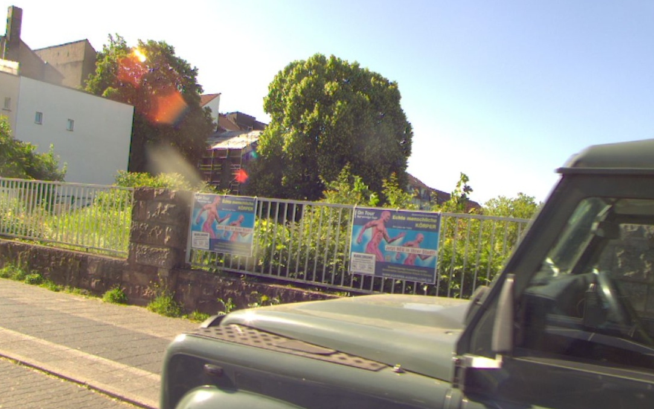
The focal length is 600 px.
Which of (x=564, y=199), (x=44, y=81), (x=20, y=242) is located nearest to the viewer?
(x=564, y=199)

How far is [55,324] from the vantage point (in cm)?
733

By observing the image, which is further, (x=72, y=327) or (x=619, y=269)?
(x=72, y=327)

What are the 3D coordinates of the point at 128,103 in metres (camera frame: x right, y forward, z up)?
(-25.19, 76.37, 12.05)

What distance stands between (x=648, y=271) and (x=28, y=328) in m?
7.05

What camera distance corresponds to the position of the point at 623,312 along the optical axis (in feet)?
5.18

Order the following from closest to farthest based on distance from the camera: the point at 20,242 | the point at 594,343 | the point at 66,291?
the point at 594,343 < the point at 66,291 < the point at 20,242

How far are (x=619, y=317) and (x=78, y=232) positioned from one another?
409 inches

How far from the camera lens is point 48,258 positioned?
10555 millimetres

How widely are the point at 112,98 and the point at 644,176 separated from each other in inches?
2655

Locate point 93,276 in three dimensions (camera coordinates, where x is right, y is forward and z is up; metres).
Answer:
(-3.97, 9.96, -1.20)

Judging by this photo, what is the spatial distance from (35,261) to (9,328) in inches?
166

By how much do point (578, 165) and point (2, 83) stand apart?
61.6 meters

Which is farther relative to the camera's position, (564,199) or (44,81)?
(44,81)

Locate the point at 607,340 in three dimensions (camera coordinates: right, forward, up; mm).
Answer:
(779, 1648, -367)

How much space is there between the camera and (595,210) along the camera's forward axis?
1.64 m

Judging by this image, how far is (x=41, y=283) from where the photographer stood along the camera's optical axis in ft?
34.6

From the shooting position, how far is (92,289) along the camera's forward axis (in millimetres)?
9936

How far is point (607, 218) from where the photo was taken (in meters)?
1.63

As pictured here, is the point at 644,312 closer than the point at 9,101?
Yes

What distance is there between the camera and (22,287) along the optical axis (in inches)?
400

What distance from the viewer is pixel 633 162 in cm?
160

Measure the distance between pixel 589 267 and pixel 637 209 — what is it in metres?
0.19
